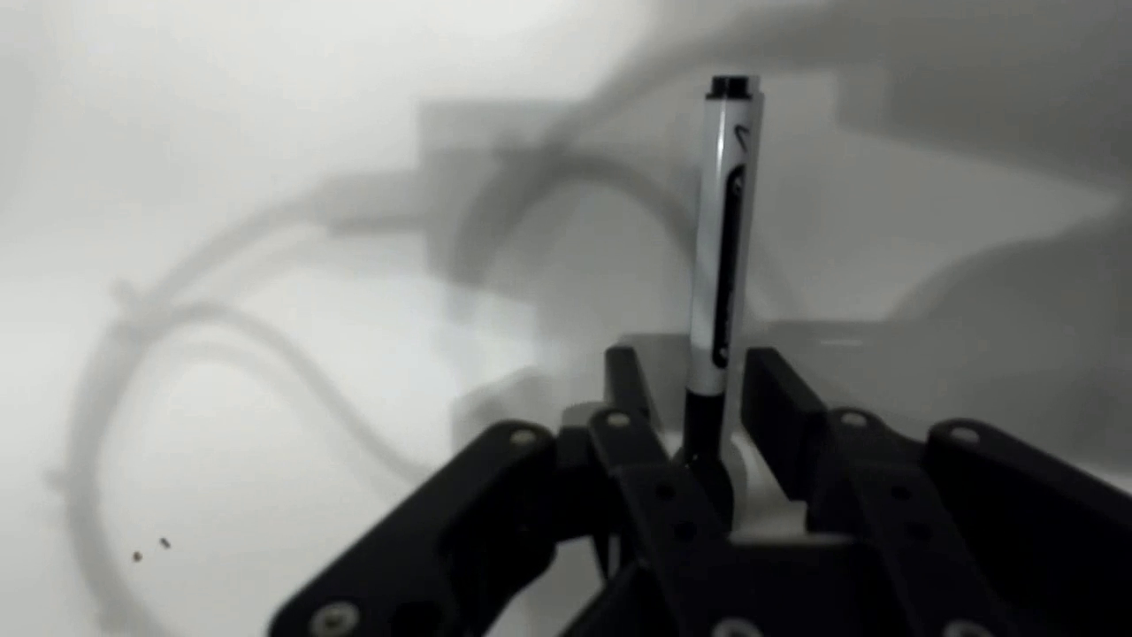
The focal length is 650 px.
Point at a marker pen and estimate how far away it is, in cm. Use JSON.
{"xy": [732, 107], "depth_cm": 14.4}
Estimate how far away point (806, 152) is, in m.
0.154
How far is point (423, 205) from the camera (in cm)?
15.7
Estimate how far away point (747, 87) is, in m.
0.145
